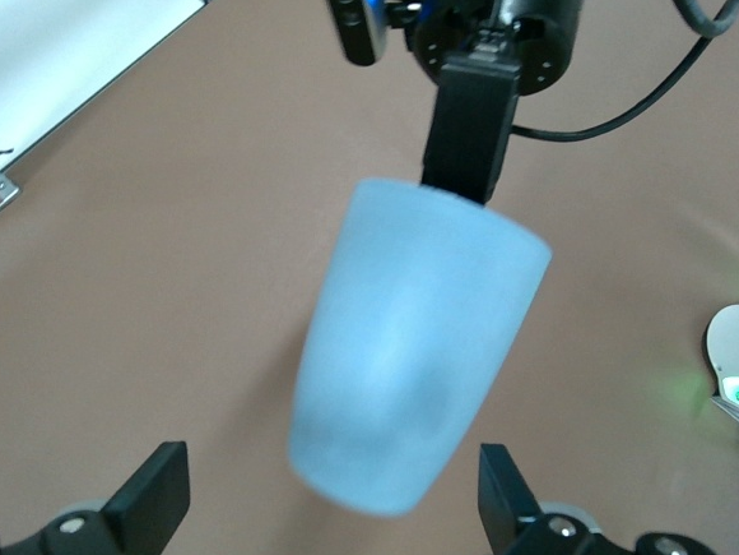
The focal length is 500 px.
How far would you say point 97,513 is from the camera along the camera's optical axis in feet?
0.35

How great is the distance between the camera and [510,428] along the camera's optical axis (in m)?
0.67

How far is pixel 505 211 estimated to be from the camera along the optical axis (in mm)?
763

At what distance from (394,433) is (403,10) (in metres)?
0.23

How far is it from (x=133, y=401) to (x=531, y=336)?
54.6 centimetres

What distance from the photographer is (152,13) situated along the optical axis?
754 mm

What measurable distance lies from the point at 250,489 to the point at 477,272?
1.700 feet

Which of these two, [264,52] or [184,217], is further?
[264,52]

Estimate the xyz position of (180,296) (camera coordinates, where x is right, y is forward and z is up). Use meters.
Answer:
(-0.252, 0.653, -0.026)

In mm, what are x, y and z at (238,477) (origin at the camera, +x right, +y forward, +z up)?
(-162, 604, -248)

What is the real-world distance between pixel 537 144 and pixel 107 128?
0.65m

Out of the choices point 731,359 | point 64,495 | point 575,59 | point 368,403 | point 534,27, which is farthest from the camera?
point 575,59

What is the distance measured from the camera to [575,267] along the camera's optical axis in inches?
29.74

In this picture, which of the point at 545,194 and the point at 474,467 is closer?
the point at 474,467

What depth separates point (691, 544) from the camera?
9.7 cm

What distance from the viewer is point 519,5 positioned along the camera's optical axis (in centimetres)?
24.6

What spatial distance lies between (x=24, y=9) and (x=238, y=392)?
0.61 m

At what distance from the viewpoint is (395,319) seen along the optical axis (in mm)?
199

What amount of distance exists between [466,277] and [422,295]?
1.9 cm

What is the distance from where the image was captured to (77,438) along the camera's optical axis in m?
0.59

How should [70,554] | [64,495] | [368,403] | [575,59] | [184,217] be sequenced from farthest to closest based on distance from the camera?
[575,59], [184,217], [64,495], [368,403], [70,554]

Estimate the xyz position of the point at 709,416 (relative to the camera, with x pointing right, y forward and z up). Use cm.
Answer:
(50.2, 72.5, -20.5)

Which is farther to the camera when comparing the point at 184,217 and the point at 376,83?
the point at 376,83
